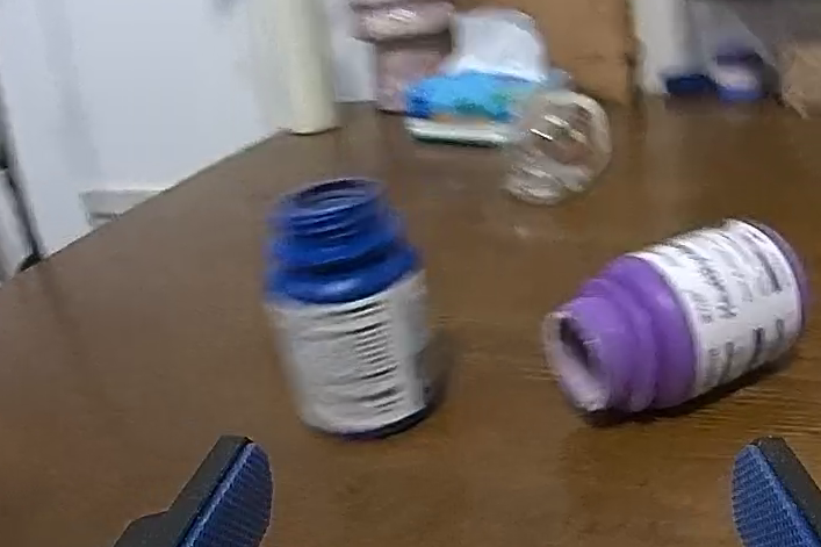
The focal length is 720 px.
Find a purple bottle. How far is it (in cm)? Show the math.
Position in the image: (710, 306)
Endpoints: (651, 248), (703, 394)
Size in pixels = sqrt((703 - 651)^2 + (394 - 248)^2) = 155 px
Physical size ≈ 5.9 cm
Depth = focal length * physical size / size in pixels = 720 * 5.9 / 155 = 27.4 cm
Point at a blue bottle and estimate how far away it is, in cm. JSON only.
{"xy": [348, 311], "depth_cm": 26.2}
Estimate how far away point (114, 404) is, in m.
0.33
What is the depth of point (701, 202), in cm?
48.5
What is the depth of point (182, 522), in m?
0.08
